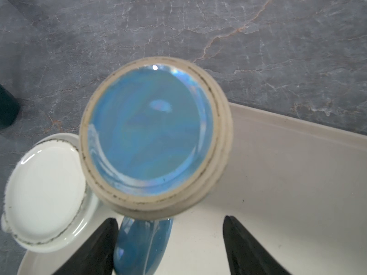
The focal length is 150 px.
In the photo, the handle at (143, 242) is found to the left of the gripper.
